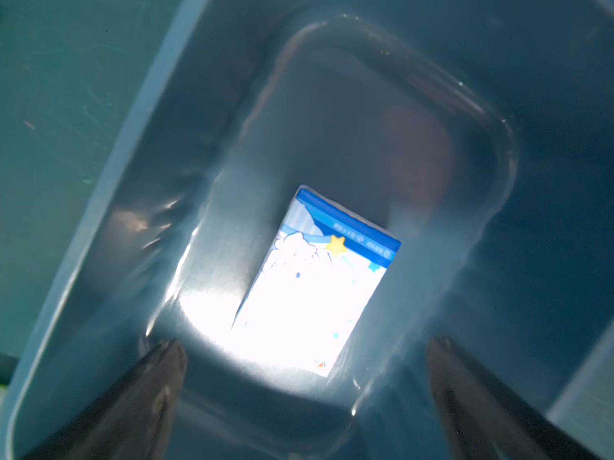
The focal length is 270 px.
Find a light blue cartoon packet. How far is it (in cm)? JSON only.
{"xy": [331, 255], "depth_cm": 12.3}
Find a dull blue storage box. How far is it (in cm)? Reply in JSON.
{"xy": [474, 105], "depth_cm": 14.0}
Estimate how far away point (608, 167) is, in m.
0.104
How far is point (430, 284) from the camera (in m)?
0.152
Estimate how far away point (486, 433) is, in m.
0.072
